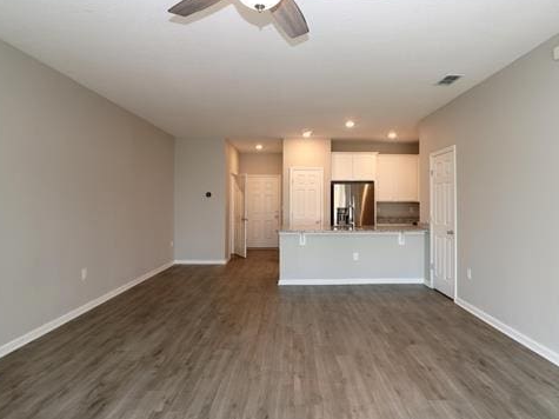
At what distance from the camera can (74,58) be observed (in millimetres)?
3371

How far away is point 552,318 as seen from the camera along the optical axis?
2741 mm

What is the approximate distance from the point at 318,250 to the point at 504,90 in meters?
3.32

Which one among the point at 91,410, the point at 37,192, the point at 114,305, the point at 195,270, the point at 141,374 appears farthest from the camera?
the point at 195,270

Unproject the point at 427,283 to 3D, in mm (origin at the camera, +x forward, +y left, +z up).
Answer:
(5287, -2303, -1133)

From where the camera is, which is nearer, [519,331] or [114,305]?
[519,331]

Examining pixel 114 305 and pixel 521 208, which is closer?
pixel 521 208

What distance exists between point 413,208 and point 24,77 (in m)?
7.17

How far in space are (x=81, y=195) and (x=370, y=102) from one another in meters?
3.76

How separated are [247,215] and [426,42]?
7.26 m

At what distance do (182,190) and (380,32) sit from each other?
554 cm

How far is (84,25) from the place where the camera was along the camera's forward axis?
2746 mm

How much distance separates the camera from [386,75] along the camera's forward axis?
11.9 feet

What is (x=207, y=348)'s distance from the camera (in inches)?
126

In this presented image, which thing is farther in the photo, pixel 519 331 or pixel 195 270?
pixel 195 270

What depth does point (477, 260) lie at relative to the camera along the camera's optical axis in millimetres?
3871

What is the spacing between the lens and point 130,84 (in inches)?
160

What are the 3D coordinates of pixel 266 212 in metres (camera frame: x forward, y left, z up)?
(9.61, 0.32, -0.07)

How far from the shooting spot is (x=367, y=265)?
554 cm

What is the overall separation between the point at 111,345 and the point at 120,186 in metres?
2.45

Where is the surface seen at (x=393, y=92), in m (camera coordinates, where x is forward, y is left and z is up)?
(4.17, -1.42, 1.45)

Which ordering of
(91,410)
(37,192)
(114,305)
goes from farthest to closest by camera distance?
(114,305), (37,192), (91,410)

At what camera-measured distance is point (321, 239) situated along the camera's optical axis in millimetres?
5538
